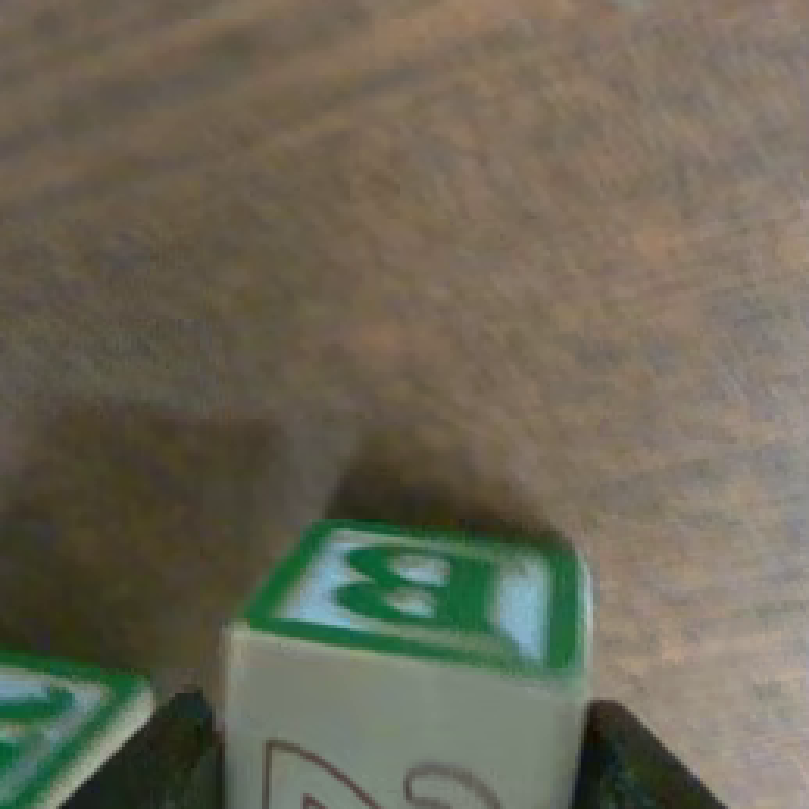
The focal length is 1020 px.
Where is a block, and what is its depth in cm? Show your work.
Pixel: (410, 632)
Edges: (229, 730), (579, 730)
Apparent span = 579 - 229 = 350 px
Real span ≈ 2.9 cm
Depth = focal length · real span / apparent span = 1020 · 2.9 / 350 = 8.5 cm
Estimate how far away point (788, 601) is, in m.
0.104
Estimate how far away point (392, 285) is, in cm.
10.6
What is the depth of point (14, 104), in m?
0.111
